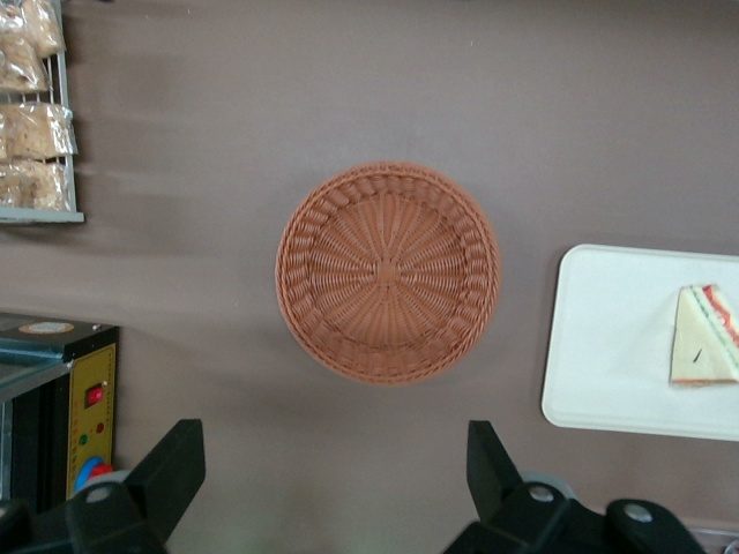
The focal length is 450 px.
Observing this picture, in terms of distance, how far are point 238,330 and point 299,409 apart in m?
0.15

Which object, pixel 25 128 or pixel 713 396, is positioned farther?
pixel 713 396

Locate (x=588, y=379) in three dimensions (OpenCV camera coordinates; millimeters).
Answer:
(313, 140, 648)

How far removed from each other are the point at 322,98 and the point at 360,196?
0.14 m

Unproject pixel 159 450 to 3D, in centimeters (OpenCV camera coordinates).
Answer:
(-6.0, 4.7, 12.5)

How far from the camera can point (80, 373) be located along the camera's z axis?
0.57m

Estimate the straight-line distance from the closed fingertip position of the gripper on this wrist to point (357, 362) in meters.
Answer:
0.46

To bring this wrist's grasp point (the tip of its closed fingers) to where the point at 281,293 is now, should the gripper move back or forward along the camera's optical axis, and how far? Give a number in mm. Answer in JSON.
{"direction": "forward", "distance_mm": 429}

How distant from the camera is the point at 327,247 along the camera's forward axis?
628 millimetres

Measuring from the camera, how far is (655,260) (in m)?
0.63

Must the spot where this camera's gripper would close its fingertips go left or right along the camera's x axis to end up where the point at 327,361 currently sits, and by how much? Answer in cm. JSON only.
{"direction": "left", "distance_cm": 4.9}

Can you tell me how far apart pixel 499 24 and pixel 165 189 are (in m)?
0.51

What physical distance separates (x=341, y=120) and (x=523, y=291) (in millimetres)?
350

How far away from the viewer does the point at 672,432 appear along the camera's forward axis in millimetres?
653

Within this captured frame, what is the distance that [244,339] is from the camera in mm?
654

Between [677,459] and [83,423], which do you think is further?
[677,459]

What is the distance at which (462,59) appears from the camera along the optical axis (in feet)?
1.98

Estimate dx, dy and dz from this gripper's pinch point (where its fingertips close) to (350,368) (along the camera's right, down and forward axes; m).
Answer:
(-0.018, 0.064, 0.443)

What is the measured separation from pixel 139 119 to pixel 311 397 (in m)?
0.46

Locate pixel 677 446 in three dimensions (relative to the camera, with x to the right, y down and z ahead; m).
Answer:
(0.450, 0.241, 0.657)

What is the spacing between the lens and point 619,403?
0.65 m

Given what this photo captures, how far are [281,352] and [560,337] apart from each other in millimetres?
405

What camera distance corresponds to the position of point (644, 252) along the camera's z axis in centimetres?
62.5

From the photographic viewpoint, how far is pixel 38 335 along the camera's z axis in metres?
0.57

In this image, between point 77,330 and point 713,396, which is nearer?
point 77,330
